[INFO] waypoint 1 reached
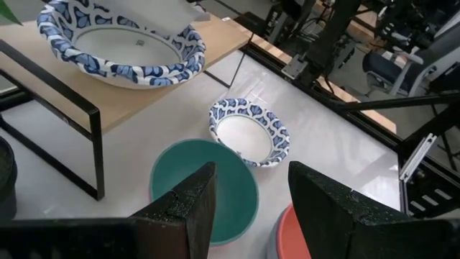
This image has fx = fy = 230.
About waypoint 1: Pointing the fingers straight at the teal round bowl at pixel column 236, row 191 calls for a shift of 0.5 centimetres left and 15.0 centimetres down.
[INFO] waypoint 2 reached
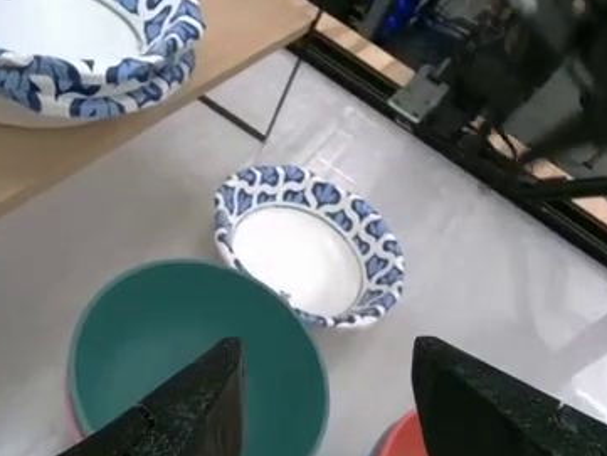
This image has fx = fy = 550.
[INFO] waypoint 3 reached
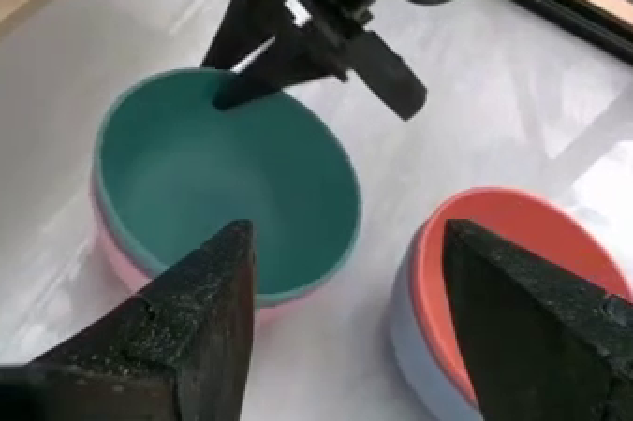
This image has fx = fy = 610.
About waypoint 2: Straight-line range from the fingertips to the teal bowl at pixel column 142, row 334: 24.1 centimetres.
